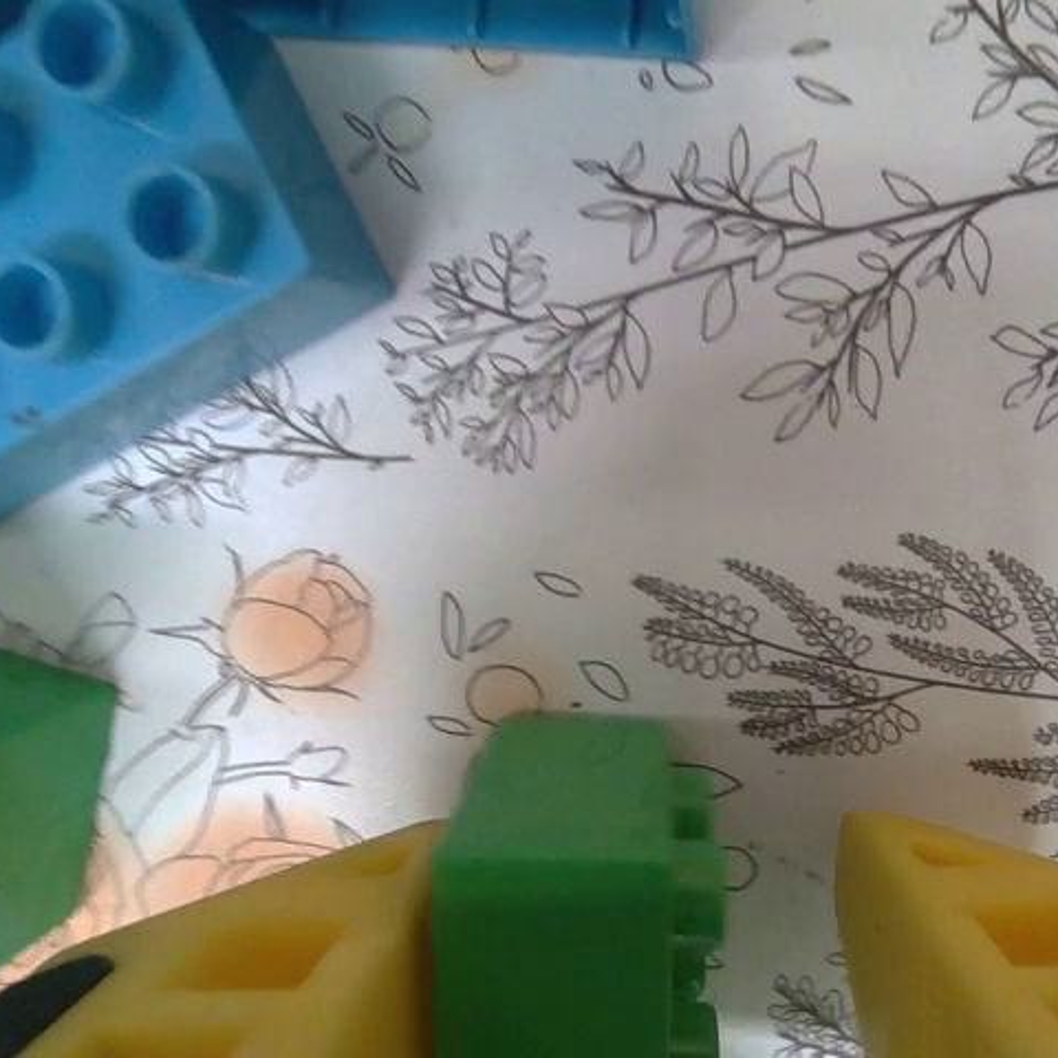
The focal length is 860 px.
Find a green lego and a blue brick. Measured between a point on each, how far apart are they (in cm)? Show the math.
Green lego: pixel (567, 884), depth ≈ 6.9 cm
Blue brick: pixel (93, 245), depth ≈ 7.7 cm
Offset across the image ≈ 6.9 cm
Depth offset = 7.7 - 6.9 = 0.8 cm
Straight-line distance = sqrt(offset across the image^2 + depth offset^2) = sqrt(6.9^2 + 0.8^2) = 6.9 cm
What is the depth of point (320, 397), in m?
0.097
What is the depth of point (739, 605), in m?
0.095
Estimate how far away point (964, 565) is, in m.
0.091
